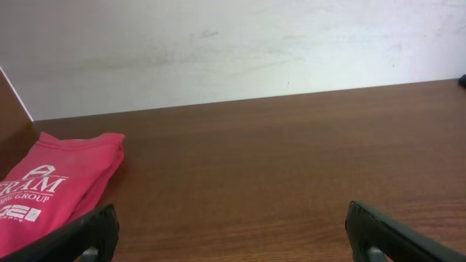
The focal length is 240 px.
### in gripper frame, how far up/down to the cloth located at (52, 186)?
down: 129 mm

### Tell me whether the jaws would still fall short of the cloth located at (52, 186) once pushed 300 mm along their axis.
no

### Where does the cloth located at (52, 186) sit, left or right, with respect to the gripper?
left

